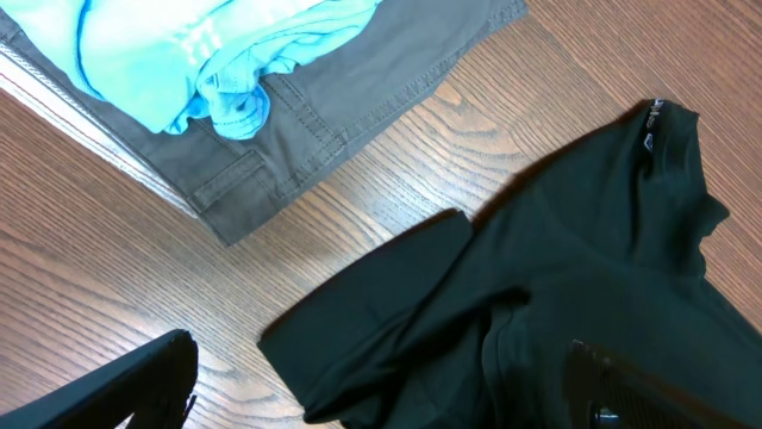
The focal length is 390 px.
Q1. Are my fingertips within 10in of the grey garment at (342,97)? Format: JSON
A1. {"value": true}

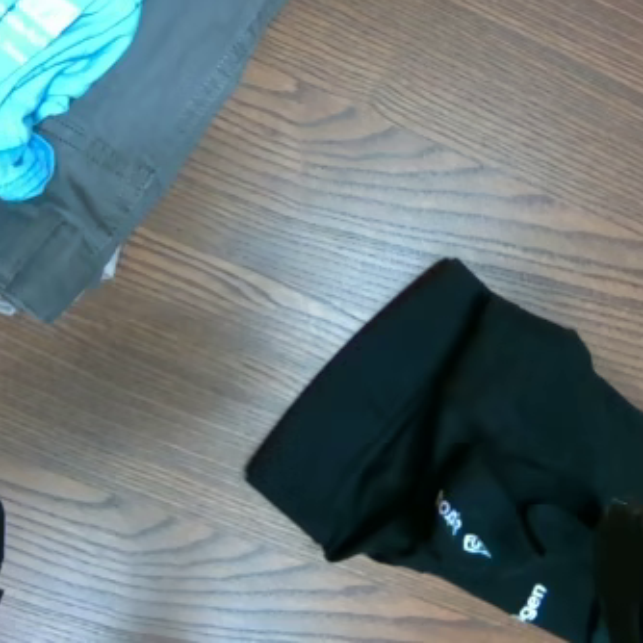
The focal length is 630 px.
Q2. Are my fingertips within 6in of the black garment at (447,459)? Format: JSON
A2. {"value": false}

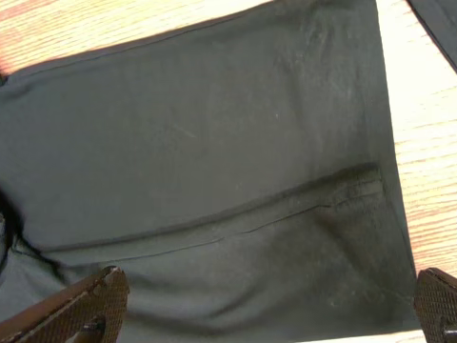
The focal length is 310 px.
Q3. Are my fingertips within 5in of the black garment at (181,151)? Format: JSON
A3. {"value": false}

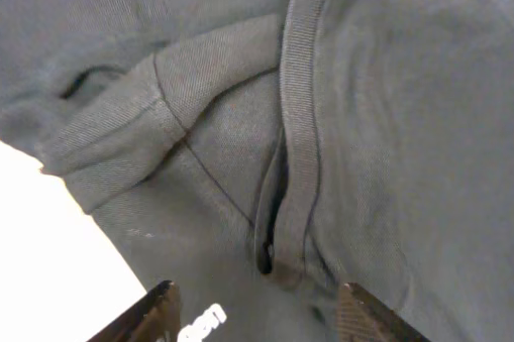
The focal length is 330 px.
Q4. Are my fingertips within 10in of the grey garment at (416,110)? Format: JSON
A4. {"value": true}

